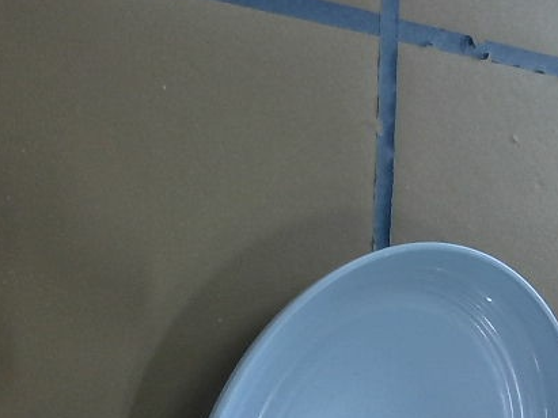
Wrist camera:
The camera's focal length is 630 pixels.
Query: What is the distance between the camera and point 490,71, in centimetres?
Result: about 29.9 centimetres
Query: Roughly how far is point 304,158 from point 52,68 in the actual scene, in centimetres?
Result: about 9.8 centimetres
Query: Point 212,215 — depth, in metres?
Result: about 0.236 metres
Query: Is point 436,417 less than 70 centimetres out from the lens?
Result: yes
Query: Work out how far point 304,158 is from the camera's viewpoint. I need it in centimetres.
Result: about 25.3 centimetres
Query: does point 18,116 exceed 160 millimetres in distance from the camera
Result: yes
